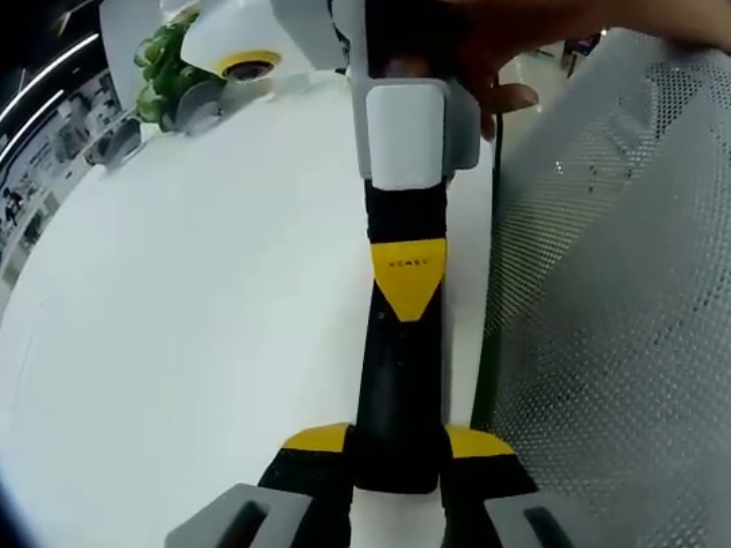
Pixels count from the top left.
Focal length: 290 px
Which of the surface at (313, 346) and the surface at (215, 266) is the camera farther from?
the surface at (215, 266)

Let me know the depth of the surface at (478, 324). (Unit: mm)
The depth is 144 millimetres.

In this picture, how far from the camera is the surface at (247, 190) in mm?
Approximately 250 millimetres.

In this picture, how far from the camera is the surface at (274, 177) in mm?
Looks like 256 millimetres.

